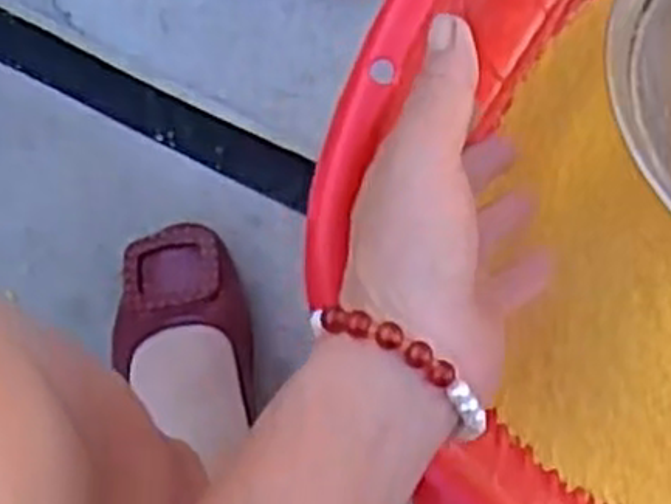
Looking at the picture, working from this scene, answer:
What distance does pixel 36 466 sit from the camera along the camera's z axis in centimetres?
29.3

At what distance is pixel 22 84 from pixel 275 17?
0.180m

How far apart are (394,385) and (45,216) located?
47.3cm

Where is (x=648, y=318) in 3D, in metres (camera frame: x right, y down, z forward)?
(0.153, 0.032, 0.535)

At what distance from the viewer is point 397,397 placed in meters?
0.315

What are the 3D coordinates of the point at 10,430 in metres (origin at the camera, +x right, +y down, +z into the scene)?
(-0.083, 0.045, 0.287)

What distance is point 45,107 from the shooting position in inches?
29.62

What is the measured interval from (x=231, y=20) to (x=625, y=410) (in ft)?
1.311

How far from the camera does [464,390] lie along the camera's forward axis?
12.66 inches

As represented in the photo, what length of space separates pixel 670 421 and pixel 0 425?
13.72 inches

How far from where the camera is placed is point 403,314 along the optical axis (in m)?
0.318

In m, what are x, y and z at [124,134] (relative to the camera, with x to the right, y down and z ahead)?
(-0.142, -0.080, 0.744)

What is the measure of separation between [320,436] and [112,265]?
0.445m

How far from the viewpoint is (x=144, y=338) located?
68.4cm

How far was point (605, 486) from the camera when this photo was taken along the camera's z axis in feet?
1.727

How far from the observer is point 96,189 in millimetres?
732

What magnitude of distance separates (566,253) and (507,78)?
96mm

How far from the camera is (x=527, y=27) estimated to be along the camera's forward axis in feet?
1.836
